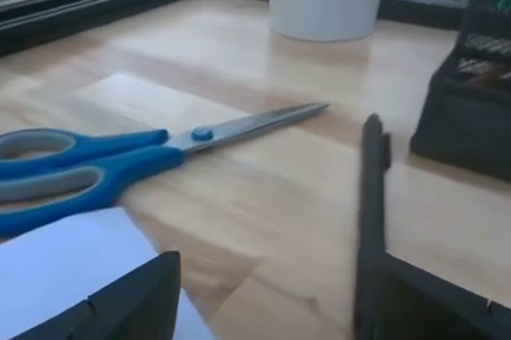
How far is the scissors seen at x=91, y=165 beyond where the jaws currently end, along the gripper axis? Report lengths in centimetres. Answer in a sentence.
The remaining forward travel before the fingers are even with the scissors seen at x=91, y=165 is 7.5 centimetres.
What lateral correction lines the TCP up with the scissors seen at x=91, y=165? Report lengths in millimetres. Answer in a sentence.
In the left-right direction, the scissors seen at x=91, y=165 is displaced from the claw by 76 millimetres to the left.
